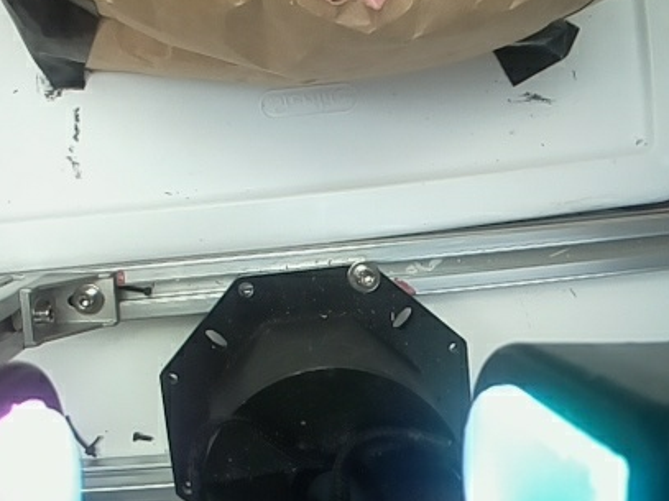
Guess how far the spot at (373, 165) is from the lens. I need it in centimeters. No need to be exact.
About 30 cm.
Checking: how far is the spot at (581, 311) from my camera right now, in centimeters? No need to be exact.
About 32 cm.
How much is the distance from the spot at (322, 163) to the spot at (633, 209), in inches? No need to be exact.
About 7 in.
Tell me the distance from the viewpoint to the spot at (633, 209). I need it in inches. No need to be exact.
About 13 in.
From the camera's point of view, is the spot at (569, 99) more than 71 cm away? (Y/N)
N.
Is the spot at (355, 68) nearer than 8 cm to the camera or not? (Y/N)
N.
